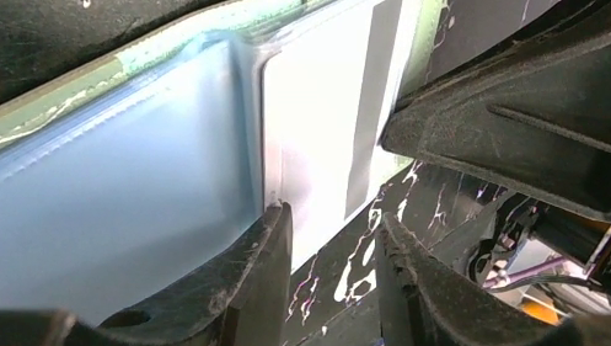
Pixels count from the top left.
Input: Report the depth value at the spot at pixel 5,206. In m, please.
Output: Depth: 0.099 m.
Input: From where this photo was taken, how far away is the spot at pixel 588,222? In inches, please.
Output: The camera is 17.0 in from the spot at pixel 588,222.
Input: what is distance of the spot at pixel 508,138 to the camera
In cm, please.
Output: Around 17.2 cm.
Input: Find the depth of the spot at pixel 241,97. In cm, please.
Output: 12.3 cm from the camera.
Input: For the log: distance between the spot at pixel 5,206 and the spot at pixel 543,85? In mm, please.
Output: Best guess: 147 mm.
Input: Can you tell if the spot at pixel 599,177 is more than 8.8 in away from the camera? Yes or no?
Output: No
